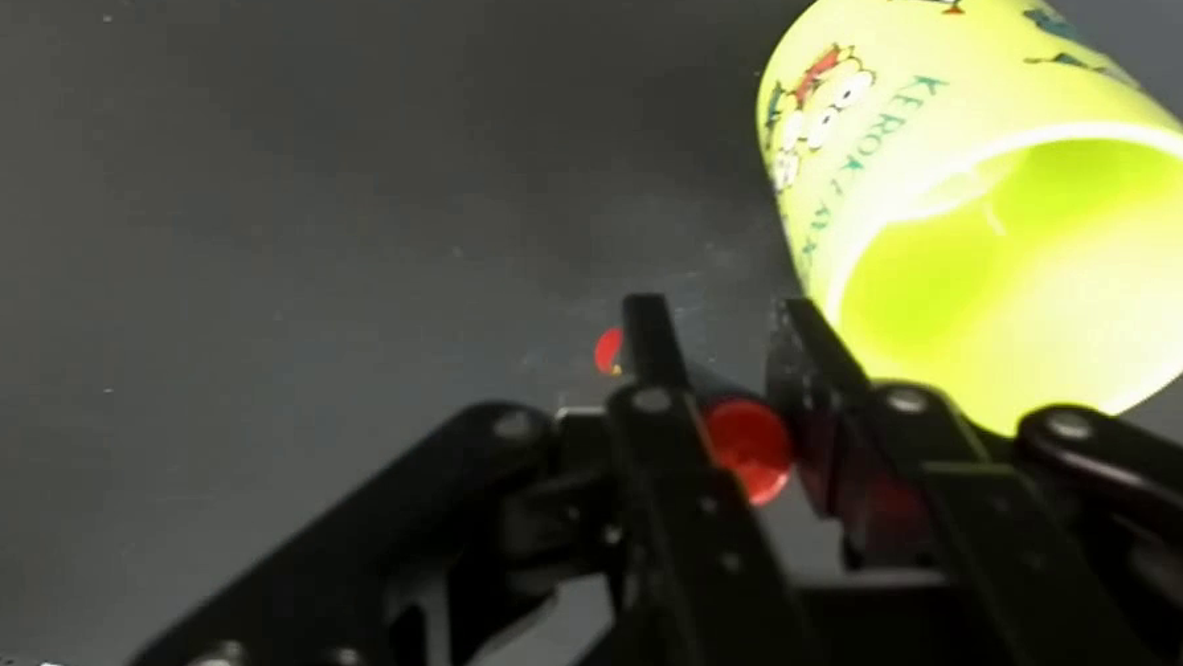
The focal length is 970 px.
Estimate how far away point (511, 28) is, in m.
0.28
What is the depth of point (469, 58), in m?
0.28
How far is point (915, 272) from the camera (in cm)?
28.3
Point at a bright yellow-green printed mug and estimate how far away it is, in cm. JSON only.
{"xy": [920, 81], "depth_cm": 21.4}
